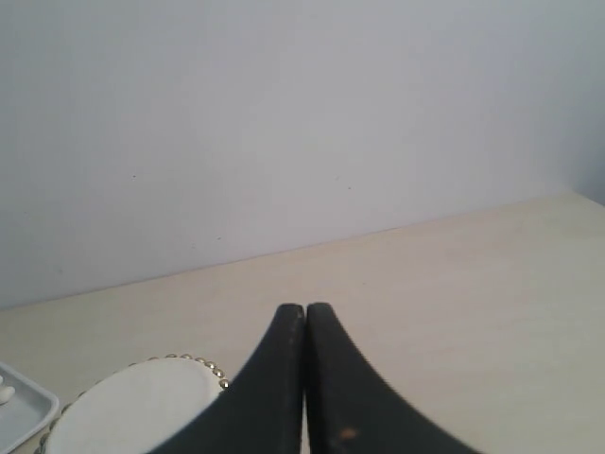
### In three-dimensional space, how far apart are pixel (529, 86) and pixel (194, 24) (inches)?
Approx. 17.1 in

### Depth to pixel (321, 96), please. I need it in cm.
Approx. 59.9 cm

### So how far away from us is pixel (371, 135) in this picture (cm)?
Approx. 62.9 cm

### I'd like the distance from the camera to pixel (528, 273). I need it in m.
Approx. 0.537 m

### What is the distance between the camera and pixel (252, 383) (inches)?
Approx. 3.1 in

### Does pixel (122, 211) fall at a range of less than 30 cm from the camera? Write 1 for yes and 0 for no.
0

